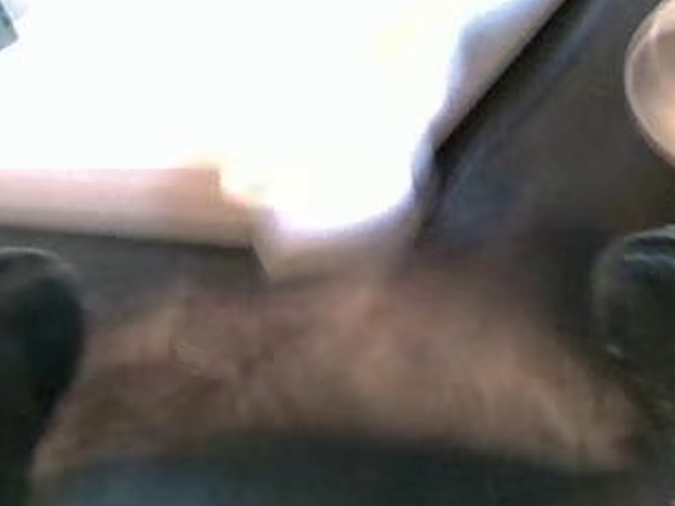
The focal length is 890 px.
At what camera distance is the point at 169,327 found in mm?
253

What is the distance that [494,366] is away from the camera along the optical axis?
0.198 m

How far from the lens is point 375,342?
0.217m

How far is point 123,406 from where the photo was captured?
22.5cm

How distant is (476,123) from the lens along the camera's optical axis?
12.01 inches

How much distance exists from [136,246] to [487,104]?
13.4cm

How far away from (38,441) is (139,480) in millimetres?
114

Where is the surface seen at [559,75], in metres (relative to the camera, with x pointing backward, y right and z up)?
(-0.318, 0.079, 0.063)

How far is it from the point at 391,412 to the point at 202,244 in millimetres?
121

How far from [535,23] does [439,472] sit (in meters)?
0.228

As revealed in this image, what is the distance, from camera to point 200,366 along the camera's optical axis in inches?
9.06

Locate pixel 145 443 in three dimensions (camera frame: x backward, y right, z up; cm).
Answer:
(-20.9, -4.5, -4.5)

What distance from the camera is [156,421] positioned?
0.215 m

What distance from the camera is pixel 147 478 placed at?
0.647ft

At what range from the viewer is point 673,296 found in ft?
0.282

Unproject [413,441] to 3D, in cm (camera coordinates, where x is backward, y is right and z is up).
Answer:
(-18.2, 1.5, -3.8)

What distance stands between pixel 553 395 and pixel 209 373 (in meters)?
0.086
